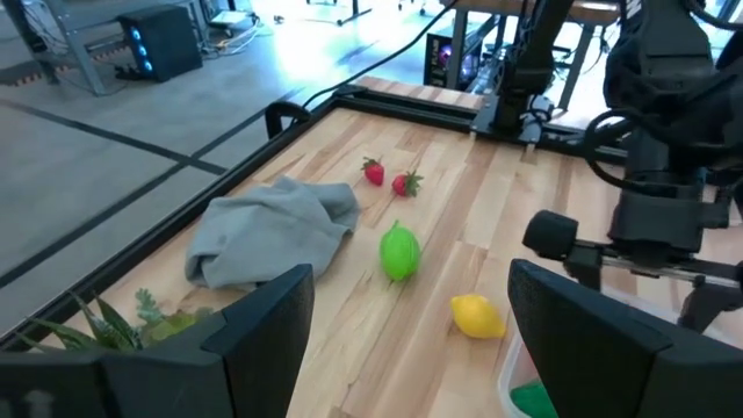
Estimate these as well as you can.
How wide should I open the fingers to get around the bright green toy veg at 398,245? No need to be exact. I'd estimate 2 inches.
From the camera, how far is the bright green toy veg at 398,245? No need to be exact. 18 inches or so.
How far is the grey cloth at 272,230 away from the bright green toy veg at 398,245? No need to be exact. Around 6 inches.
